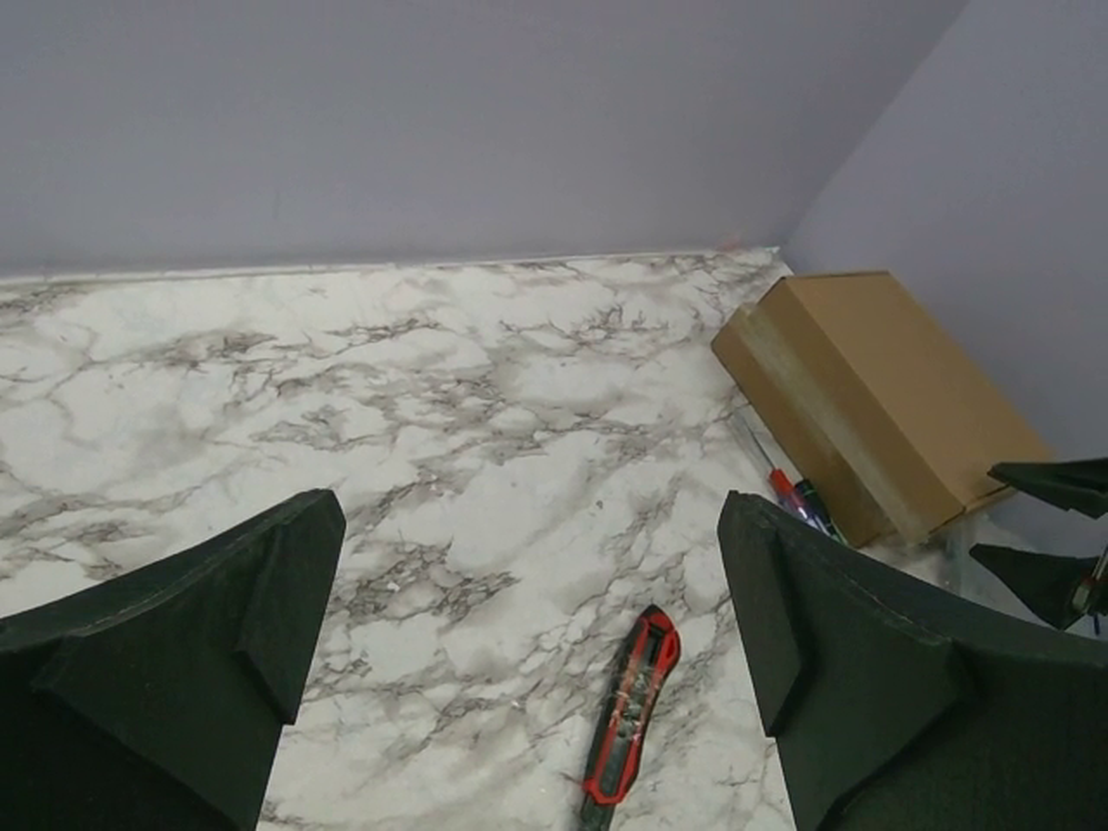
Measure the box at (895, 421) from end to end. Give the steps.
Actual span ≈ 25.6 cm
Edges: (791, 277), (961, 513)
Apparent span = √((961 − 791)² + (513 − 277)²) = 291 px
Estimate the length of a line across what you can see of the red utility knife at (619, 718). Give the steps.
Actual span ≈ 3.0 cm
Edges: (603, 712), (645, 728)
Apparent span = √((645 − 603)² + (728 − 712)²) = 45 px
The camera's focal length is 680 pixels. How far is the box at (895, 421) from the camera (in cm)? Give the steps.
Distance = focal length × actual span / apparent span = 680 × 25.6 / 291 = 59.8 cm
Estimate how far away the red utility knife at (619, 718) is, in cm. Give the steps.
Distance = focal length × actual span / apparent span = 680 × 3.0 / 45 = 45.3 cm
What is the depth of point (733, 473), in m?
0.645
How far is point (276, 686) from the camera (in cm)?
11.9
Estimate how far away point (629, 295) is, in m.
0.754
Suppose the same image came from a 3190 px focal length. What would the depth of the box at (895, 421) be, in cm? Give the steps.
Distance = focal length × actual span / apparent span = 3190 × 25.6 / 291 = 280.6 cm
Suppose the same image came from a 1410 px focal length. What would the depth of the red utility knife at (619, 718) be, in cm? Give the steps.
Distance = focal length × actual span / apparent span = 1410 × 3.0 / 45 = 94.0 cm
